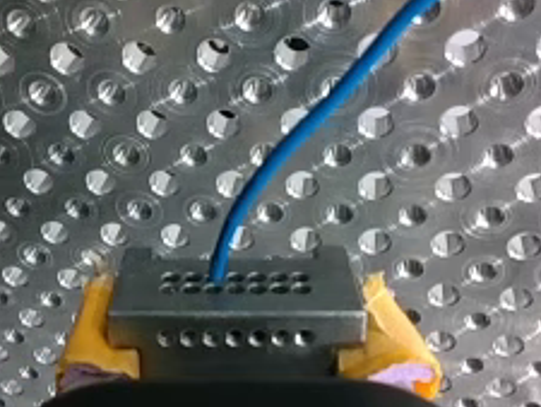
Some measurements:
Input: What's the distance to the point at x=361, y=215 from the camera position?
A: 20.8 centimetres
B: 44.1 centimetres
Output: A
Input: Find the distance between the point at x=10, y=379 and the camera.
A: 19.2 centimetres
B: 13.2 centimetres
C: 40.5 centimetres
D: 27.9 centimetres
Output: D
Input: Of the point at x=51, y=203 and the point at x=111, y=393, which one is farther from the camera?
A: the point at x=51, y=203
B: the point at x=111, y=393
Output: A
